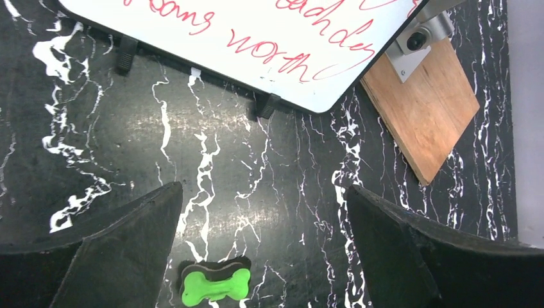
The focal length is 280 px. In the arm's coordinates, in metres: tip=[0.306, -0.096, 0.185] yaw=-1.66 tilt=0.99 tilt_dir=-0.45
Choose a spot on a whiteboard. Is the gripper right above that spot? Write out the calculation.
Whiteboard: pixel (295, 47)
Where the gripper would land: (189, 176)
Error right in the image ≈ 0.088 m
Error up in the image ≈ 0.131 m
Image right, in the arm's axes = (cos(yaw), sin(yaw)) = (cos(-1.66), sin(-1.66)) = (-0.089, -0.996)
Image up, in the arm's axes = (-sin(yaw), cos(yaw)) = (0.996, -0.089)
Move = error right × image right + error up × image up = 0.088 × (-0.089, -0.996) + 0.131 × (0.996, -0.089) = (0.123, -0.099) m
Target = tip + move = (0.306, -0.096) + (0.123, -0.099) = (0.429, -0.195) m
Length of the move = √(0.123² + (-0.099)²) = 0.158 m
Lined up (within 0.02 m)? 0.158 ≥ 0.02, so no
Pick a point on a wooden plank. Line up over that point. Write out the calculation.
Wooden plank: pixel (427, 107)
Where the gripper would land: (189, 176)
Error right in the image ≈ 0.391 m
Error up in the image ≈ 0.110 m
Image right, in the arm's axes = (cos(yaw), sin(yaw)) = (cos(-1.66), sin(-1.66)) = (-0.089, -0.996)
Image up, in the arm's axes = (-sin(yaw), cos(yaw)) = (0.996, -0.089)
Move = error right × image right + error up × image up = 0.391 × (-0.089, -0.996) + 0.110 × (0.996, -0.089) = (0.075, -0.399) m
Target = tip + move = (0.306, -0.096) + (0.075, -0.399) = (0.381, -0.495) m
Length of the move = √(0.075² + (-0.399)²) = 0.406 m
Lined up before moving (within 0.02 m)? 0.406 ≥ 0.02, so no
